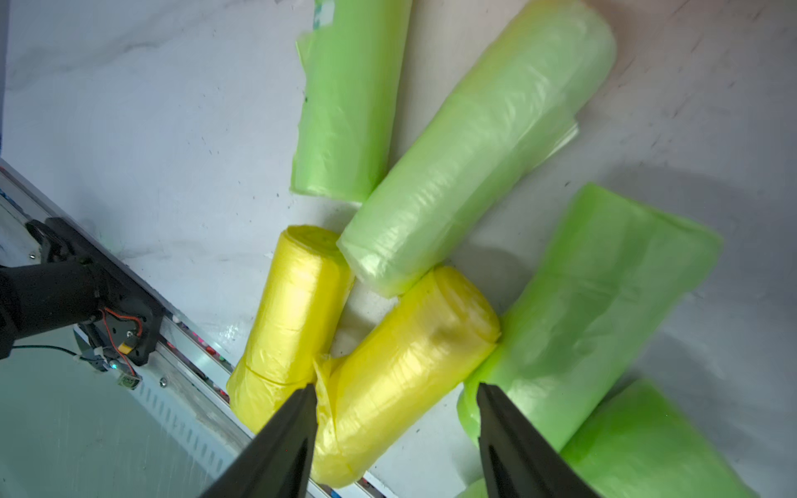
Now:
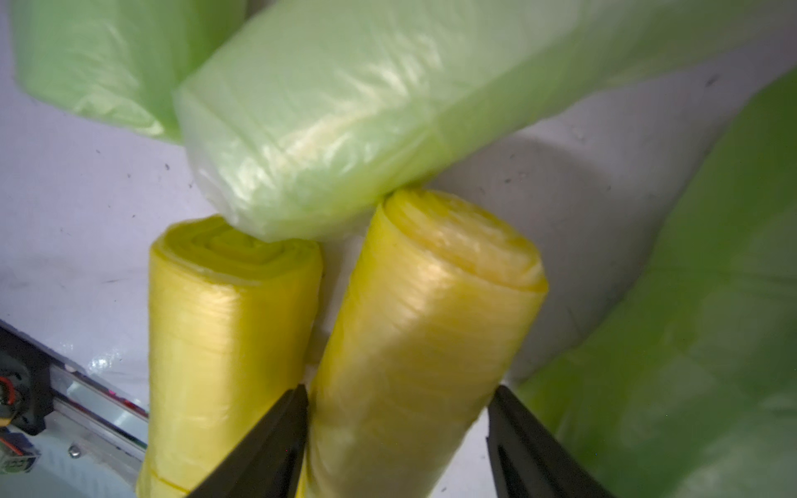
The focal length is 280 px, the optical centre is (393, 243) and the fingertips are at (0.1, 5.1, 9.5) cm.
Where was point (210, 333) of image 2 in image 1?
[305, 279]
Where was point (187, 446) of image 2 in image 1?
[273, 346]
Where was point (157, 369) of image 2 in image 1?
[270, 296]
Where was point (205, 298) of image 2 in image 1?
[306, 260]
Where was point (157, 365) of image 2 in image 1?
[271, 294]
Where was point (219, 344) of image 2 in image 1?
[308, 286]
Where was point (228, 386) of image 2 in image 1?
[306, 312]
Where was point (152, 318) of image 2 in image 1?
[273, 268]
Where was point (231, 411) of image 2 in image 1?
[303, 327]
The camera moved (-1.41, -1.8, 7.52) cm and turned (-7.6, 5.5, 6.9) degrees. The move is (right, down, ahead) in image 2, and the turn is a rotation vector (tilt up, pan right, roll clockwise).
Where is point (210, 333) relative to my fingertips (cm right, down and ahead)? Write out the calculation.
Same point in image 1: (305, 279)
Lens distortion: small
Corrected for the turn = (305, 279) rotated by (7.6, -5.5, -6.9) degrees = (279, 255)
Parallax in y = 255 - 333 = -78 px
Pixels from centre = 255 - 243 = 12 px
Depth = (focal length * move down - pixels from centre * move ahead) / parallax = (280 * (-1.8) - 12 * 7.52) / (-78) = (-504 - 90.24) / (-78) = -594.24 / (-78) = 7.6 cm
Right of the camera ≈ -5.0 cm
Down from the camera ≈ 2.3 cm
From the fingertips = (right, down, depth) - fingertips = (-5.0, 2.3, 7.6) - (0.1, 5.1, 9.5) = (-5.1, -2.8, -1.9) cm
Between the fingers? no
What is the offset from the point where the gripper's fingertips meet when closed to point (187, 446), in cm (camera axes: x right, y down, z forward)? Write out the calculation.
Same point in image 1: (273, 346)
Lens distortion: small
Corrected for the turn = (273, 346) rotated by (7.6, -5.5, -6.9) degrees = (257, 324)
Parallax in y = 324 - 446 = -122 px
Pixels from centre = 324 - 243 = 81 px
Depth = (focal length * move down - pixels from centre * move ahead) / parallax = (280 * (-1.8) - 81 * 7.52) / (-122) = (-504 - 609.12) / (-122) = -1113.12 / (-122) = 9.1 cm
Right of the camera ≈ -6.7 cm
Down from the camera ≈ 6.2 cm
From the fingertips = (right, down, depth) - fingertips = (-6.7, 6.2, 9.1) - (0.1, 5.1, 9.5) = (-6.8, 1.1, -0.4) cm
Between the fingers? no
